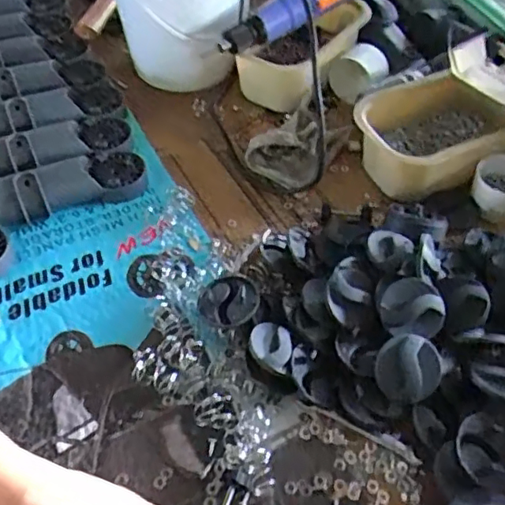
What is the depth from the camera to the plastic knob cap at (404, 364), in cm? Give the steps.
Edges: (408, 333), (408, 404)
Real span parallel to the image plane ≈ 6.1 cm
Apparent span = 404 - 333 = 71 px
Focal length ≈ 600 px
Depth = focal length × real span / apparent span = 600 × 6.1 / 71 = 51.5 cm
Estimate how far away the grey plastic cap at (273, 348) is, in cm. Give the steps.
Edges: (271, 322), (271, 371)
Real span parallel to the image plane ≈ 4.4 cm
Apparent span = 371 - 322 = 49 px
Depth = focal length × real span / apparent span = 600 × 4.4 / 49 = 53.9 cm
